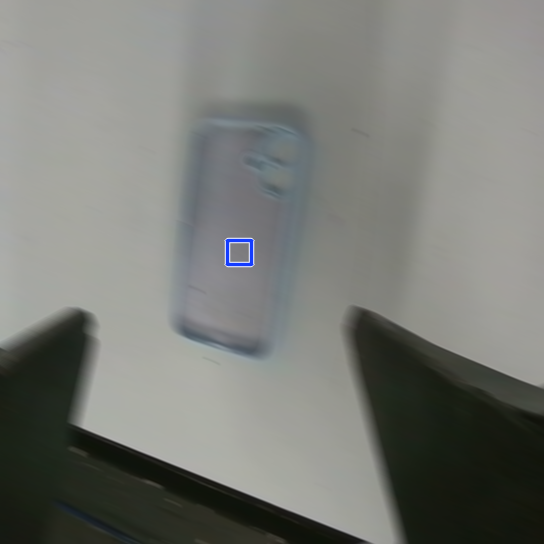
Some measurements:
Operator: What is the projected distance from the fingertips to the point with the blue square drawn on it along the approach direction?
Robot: Roughly 118 mm.
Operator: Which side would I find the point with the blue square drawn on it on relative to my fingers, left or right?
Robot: Right.
